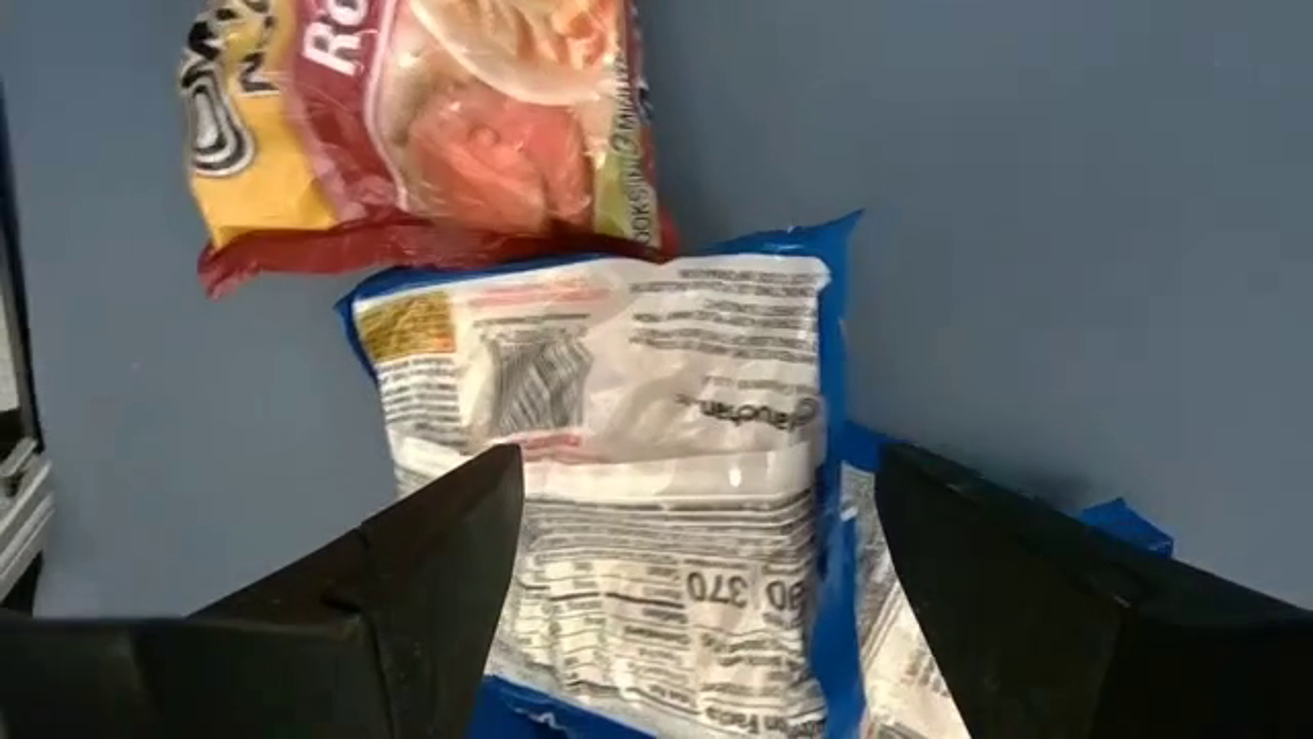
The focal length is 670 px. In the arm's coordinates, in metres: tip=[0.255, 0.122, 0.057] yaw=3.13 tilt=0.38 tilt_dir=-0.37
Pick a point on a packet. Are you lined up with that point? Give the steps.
Packet: at (417, 130)
Where the gripper would land: (729, 460)
Error right in the picture ≈ -0.060 m
Error up in the picture ≈ 0.056 m
Picture right, in the arm's axes = (cos(yaw), sin(yaw)) = (cos(3.13), sin(3.13)) = (-1.000, 0.012)
Picture up, in the arm's axes = (-sin(yaw), cos(yaw)) = (-0.012, -1.000)
Move = error right × picture right + error up × picture up = -0.060 × (-1.000, 0.012) + 0.056 × (-0.012, -1.000) = (0.059, -0.057) m
Target = tip + move = (0.255, 0.122) + (0.059, -0.057) = (0.314, 0.065) m
Distance to move = √(0.059² + (-0.057)²) = 0.082 m
Lined up (within 0.02 m)? 0.082 ≥ 0.02, so no
